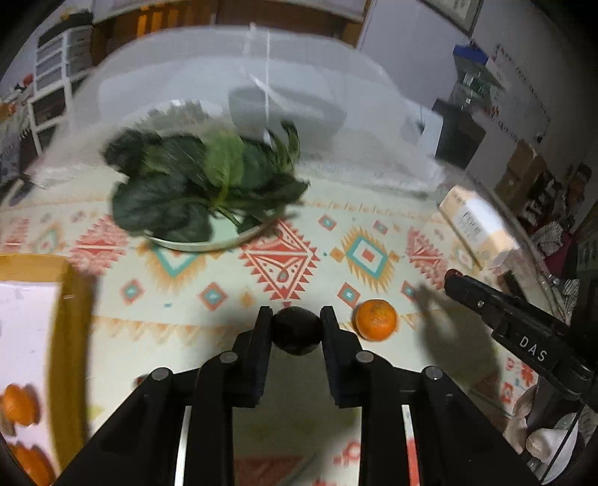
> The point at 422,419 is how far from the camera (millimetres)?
49 mm.
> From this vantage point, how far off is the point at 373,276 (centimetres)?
I'd estimate 21.2 cm.
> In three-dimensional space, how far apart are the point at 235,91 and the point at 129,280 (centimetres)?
Around 32.1 cm.
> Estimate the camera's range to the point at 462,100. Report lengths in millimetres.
The point at 462,100 sits about 963 mm away.
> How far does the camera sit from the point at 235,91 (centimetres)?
Looks like 29.6 cm.
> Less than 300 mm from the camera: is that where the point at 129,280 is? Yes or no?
Yes.
